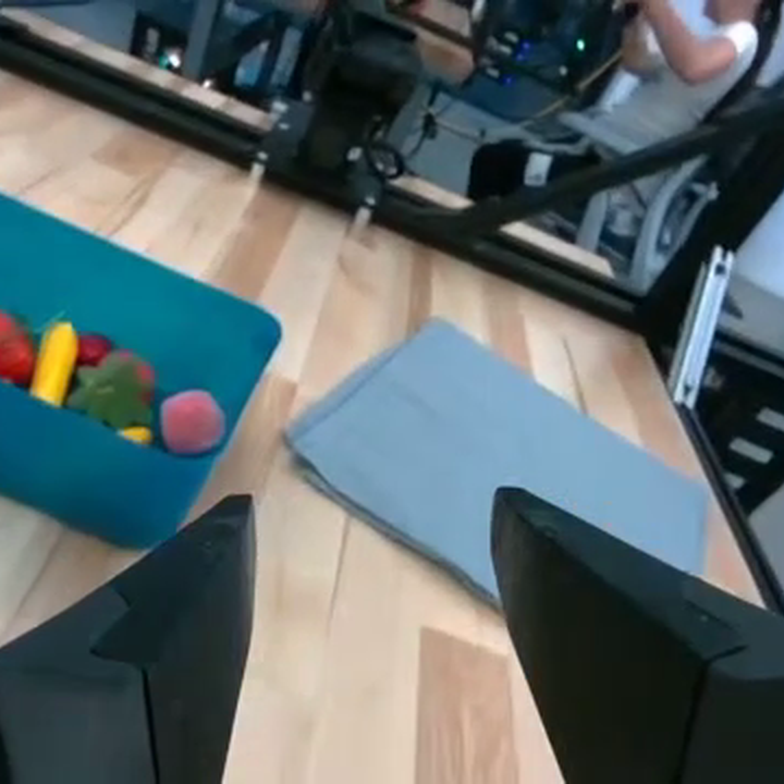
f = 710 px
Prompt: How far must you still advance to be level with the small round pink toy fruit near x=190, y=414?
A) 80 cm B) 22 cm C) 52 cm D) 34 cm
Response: B

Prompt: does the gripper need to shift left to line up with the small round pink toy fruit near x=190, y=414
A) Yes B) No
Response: A

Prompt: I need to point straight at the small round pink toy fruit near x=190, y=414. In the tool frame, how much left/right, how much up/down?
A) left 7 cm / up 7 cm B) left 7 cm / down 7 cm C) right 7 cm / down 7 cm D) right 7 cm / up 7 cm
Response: B

